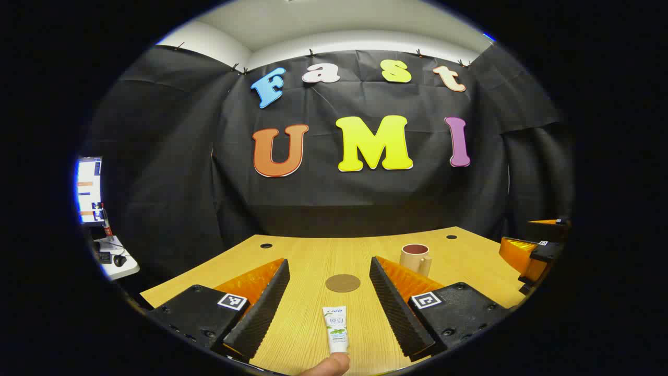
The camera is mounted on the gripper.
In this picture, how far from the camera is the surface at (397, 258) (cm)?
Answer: around 48 centimetres
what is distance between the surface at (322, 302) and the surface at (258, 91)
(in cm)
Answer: around 116 centimetres
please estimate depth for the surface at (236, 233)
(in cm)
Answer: around 74 centimetres
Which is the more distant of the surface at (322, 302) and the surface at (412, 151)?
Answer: the surface at (412, 151)
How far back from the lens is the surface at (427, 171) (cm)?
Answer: around 69 centimetres
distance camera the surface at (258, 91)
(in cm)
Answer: around 77 centimetres
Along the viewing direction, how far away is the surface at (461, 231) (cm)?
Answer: around 62 centimetres
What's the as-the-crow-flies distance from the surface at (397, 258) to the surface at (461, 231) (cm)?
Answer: around 45 centimetres
